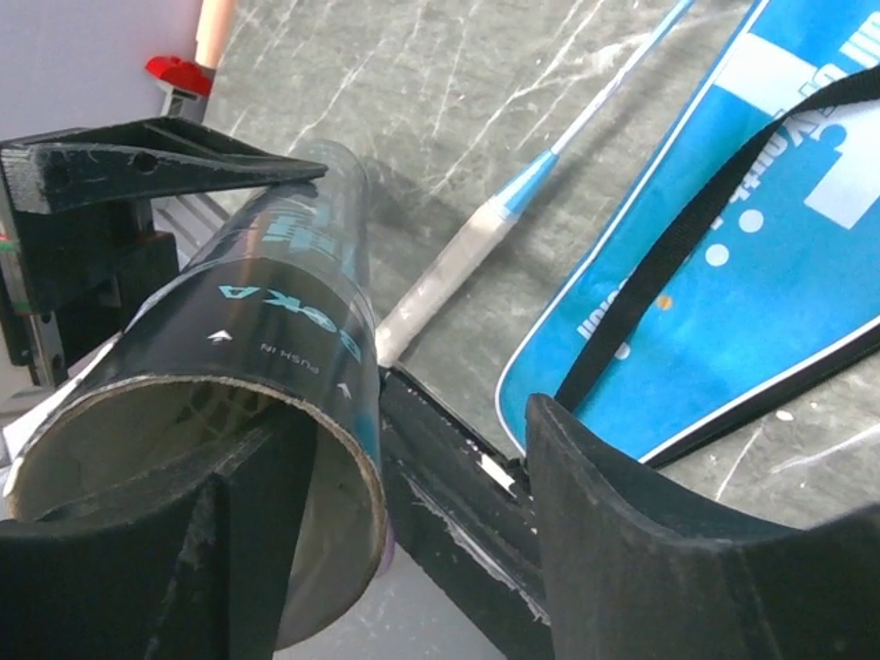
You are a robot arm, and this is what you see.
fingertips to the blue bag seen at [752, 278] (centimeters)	25
